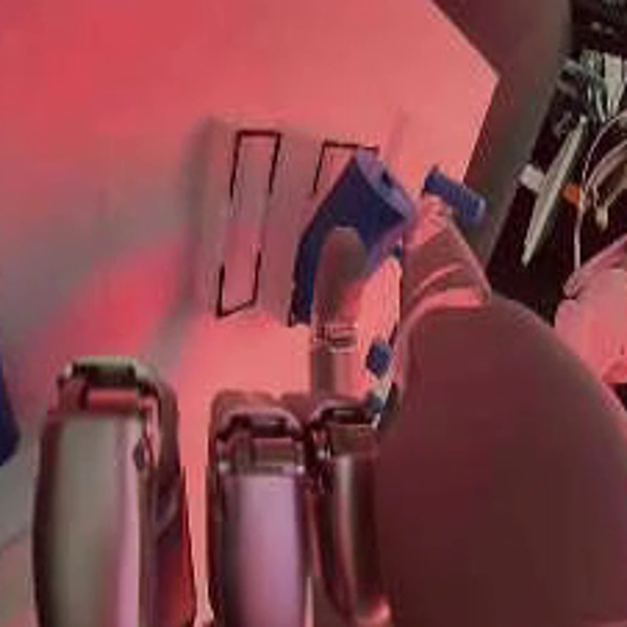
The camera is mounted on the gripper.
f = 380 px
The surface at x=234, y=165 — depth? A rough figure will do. About 12 cm from the camera.
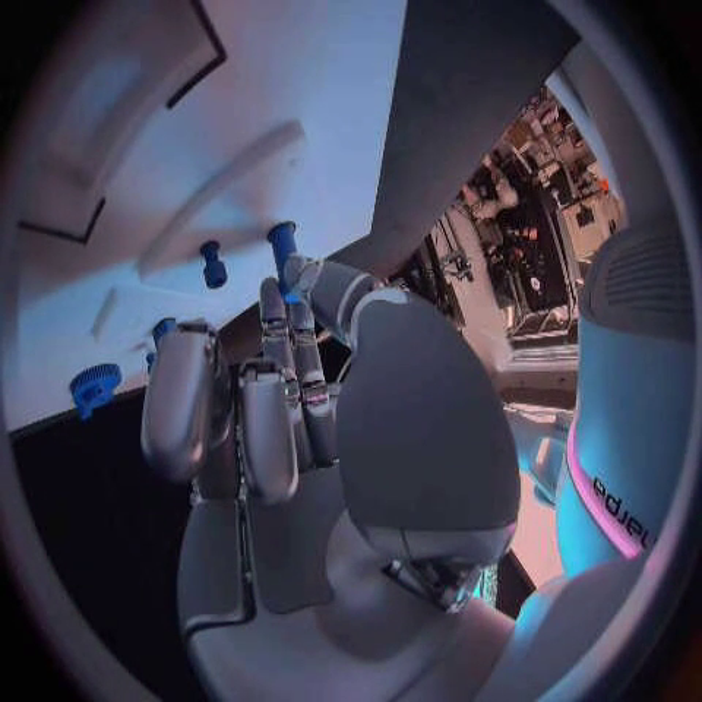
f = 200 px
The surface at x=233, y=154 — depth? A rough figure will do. About 6 cm from the camera.
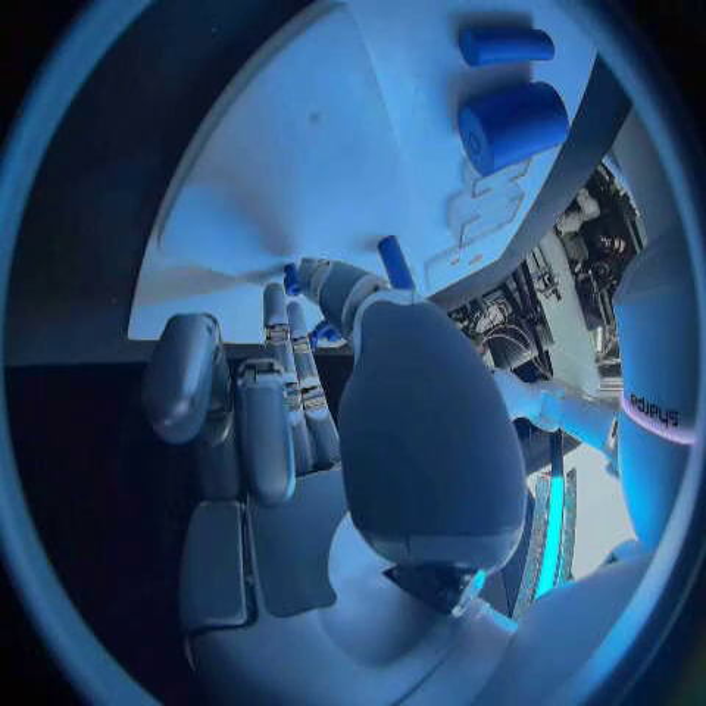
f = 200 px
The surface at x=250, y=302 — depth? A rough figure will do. About 16 cm from the camera.
